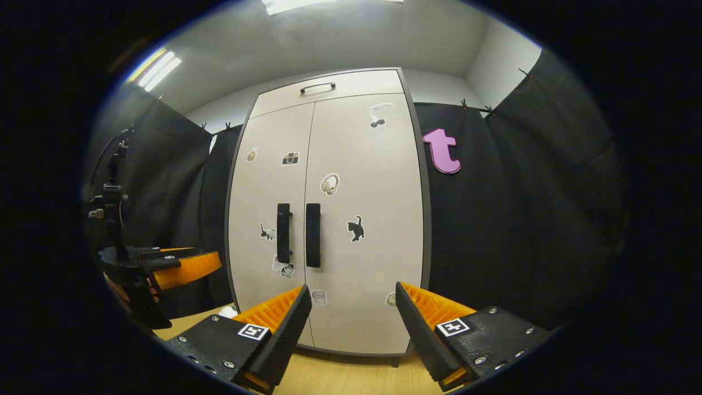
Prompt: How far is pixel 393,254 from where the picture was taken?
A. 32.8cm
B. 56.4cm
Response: A. 32.8cm

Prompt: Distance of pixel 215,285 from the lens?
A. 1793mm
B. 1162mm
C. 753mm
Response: C. 753mm

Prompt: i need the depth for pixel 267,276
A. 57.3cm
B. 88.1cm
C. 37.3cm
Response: C. 37.3cm

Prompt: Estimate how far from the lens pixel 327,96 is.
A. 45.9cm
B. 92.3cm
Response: A. 45.9cm

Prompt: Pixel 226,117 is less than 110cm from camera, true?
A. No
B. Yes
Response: A. No

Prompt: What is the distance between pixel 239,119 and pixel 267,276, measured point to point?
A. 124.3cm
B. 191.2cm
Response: B. 191.2cm

